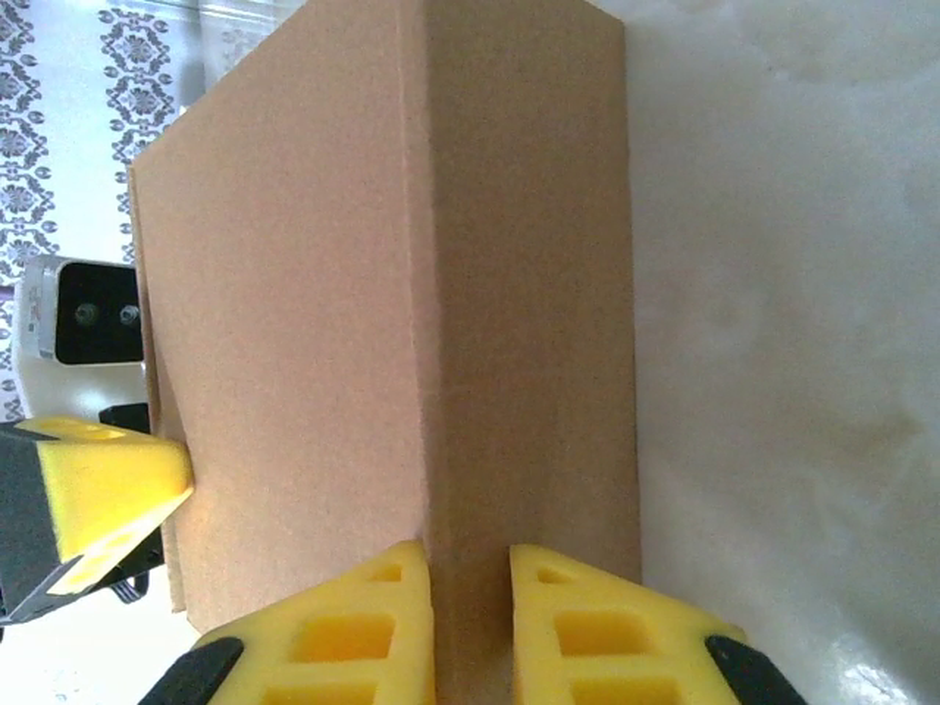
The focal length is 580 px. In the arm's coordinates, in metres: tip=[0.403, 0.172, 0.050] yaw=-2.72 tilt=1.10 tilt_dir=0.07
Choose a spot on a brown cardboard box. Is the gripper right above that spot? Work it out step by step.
Brown cardboard box: at (384, 223)
Going straight down, the gripper lands at: (610, 538)
Gap right in the picture: about -0.008 m
Gap up in the picture: about 0.056 m
Picture right, in the arm's axes = (cos(yaw), sin(yaw)) = (cos(-2.72), sin(-2.72)) = (-0.912, -0.409)
Picture up, in the arm's axes = (-sin(yaw), cos(yaw)) = (0.409, -0.912)
Move = gap right * picture right + gap up * picture up = -0.008 * (-0.912, -0.409) + 0.056 * (0.409, -0.912) = (0.030, -0.048) m
New position = tip + move = (0.403, 0.172) + (0.030, -0.048) = (0.433, 0.124) m
Length of the move = sqrt(0.030^2 + (-0.048)^2) = 0.057 m
Lined up (within 0.02 m)? 0.057 >= 0.02, so no
